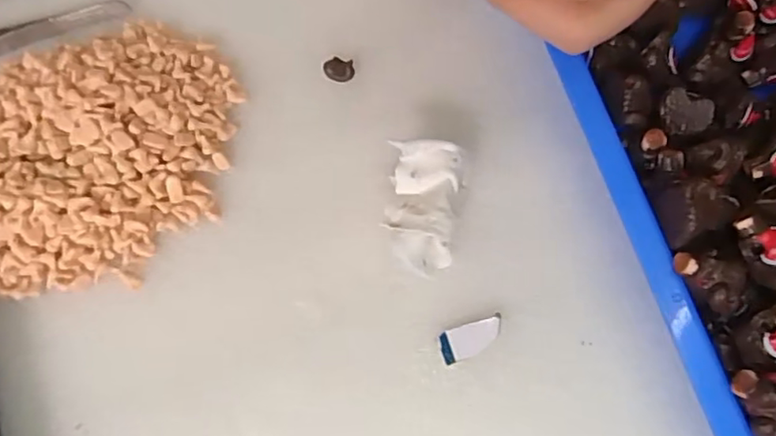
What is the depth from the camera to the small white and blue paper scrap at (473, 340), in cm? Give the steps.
Edge pixels: (439, 348), (500, 326)
Real size across the line of sight: about 2.2 cm
Size in the image = sqrt((500 - 439)^2 + (348 - 326)^2) = 65 px
Focal length: about 610 px
Distance from the camera = focal length * real size / size in the image = 610 * 2.2 / 65 = 20.6 cm
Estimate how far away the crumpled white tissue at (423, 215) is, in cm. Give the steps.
Edge pixels: (430, 139), (415, 271)
Real size across the line of sight: about 4.7 cm
Size in the image = sqrt((430 - 415)^2 + (271 - 139)^2) = 133 px
Distance from the camera = focal length * real size / size in the image = 610 * 4.7 / 133 = 21.6 cm
